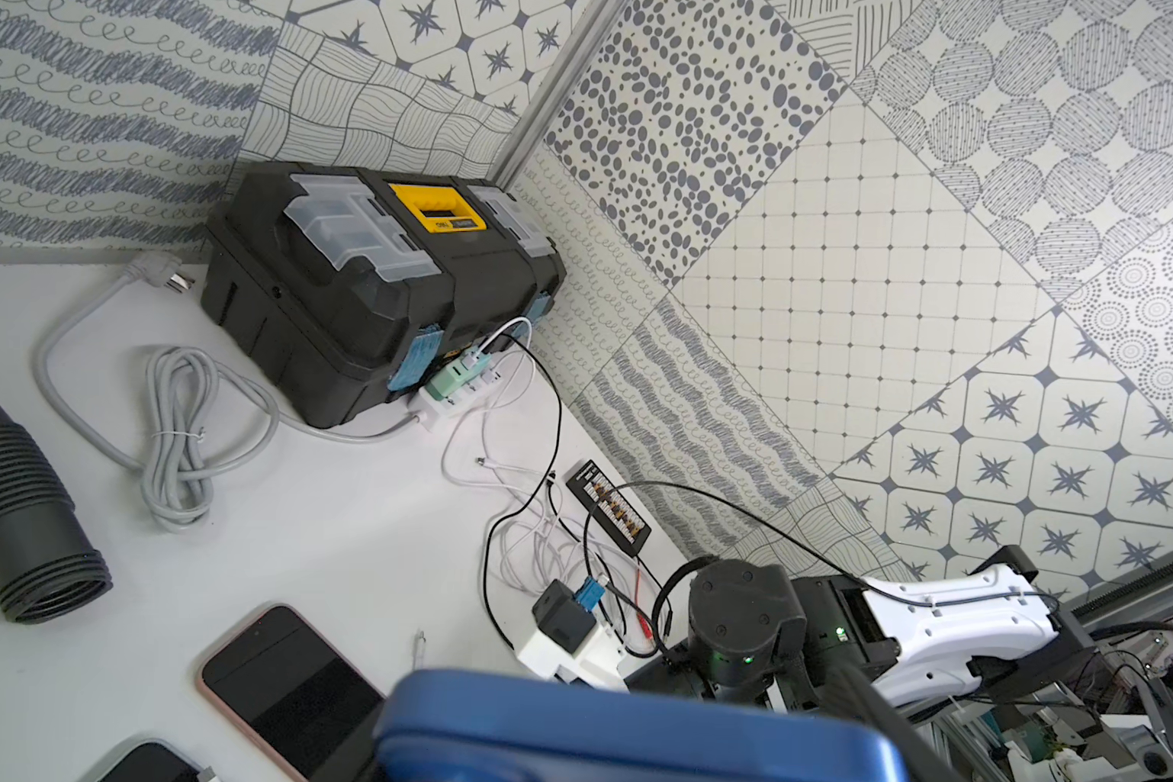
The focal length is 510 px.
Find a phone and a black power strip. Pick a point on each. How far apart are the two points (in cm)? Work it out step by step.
Phone: at (278, 678), depth ≈ 38.5 cm
Black power strip: at (589, 484), depth ≈ 77.5 cm
Offset across the image ≈ 21.5 cm
Depth offset = 77.5 - 38.5 = 39.0 cm
Total distance = sqrt(offset across the image^2 + depth offset^2) = sqrt(21.5^2 + 39.0^2) = 44.5 cm
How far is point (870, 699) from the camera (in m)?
0.083
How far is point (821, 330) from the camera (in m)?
0.734
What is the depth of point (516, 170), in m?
0.890
